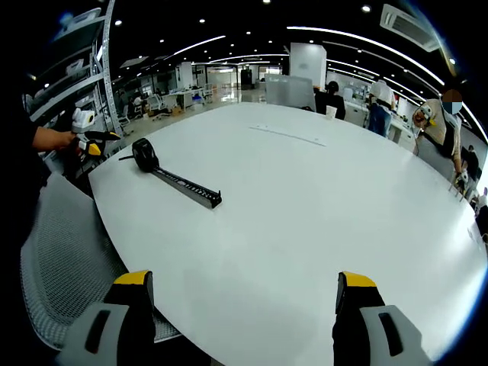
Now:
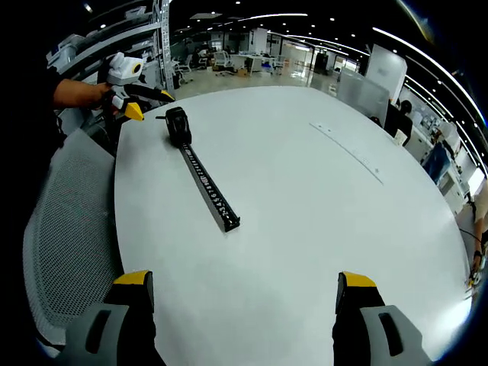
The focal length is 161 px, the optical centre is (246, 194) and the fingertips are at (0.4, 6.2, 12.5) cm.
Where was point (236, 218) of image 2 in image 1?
[217, 194]
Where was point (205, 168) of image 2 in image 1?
[178, 176]
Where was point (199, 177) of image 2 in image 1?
[176, 182]
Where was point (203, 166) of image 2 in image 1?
[176, 175]
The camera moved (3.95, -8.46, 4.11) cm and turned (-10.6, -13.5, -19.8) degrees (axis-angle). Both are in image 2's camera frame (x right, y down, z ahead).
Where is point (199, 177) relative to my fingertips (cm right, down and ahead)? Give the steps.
In image 1: (176, 182)
Lens distortion: small
Corrected for the turn = (176, 182) rotated by (10.6, 13.5, 19.8) degrees = (228, 137)
Shift in y = 137 − 177 = -40 px
Pixels from centre = 137 − 194 = -57 px
Depth = (focal length × move down − pixels from centre × move ahead) / shift = (161 × (-8.46) − (-57) × 4.11) / (-40) = (-1362.06 − (-234.27)) / (-40) = -1127.79 / (-40) = 28.2 cm
Right of the camera ≈ -8.5 cm
Down from the camera ≈ -3.0 cm
From the fingertips = (right, down, depth) − fingertips = (-8.5, -3.0, 28.2) − (0.4, 6.2, 12.5) = (-8.9, -9.2, 15.7) cm
Between the fingers? no
